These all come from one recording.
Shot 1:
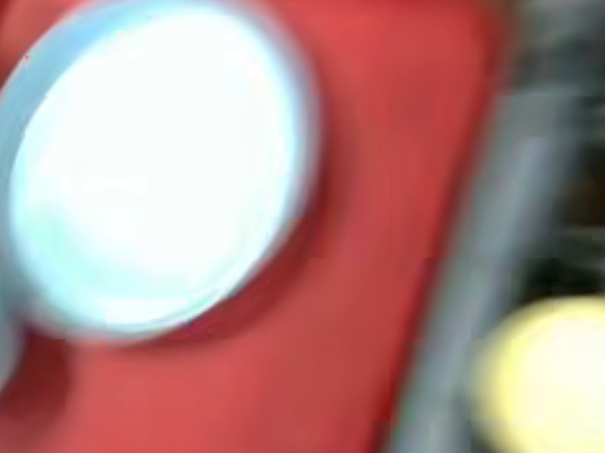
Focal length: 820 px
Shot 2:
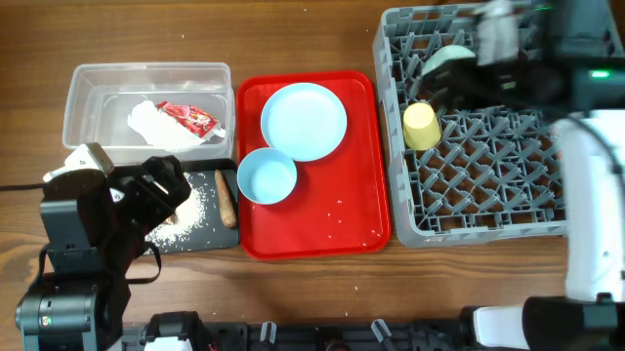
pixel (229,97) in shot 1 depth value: 422 millimeters
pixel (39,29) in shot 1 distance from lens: 467 millimeters
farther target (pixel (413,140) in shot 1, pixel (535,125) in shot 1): pixel (413,140) in shot 1
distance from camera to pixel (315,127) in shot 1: 410 millimeters
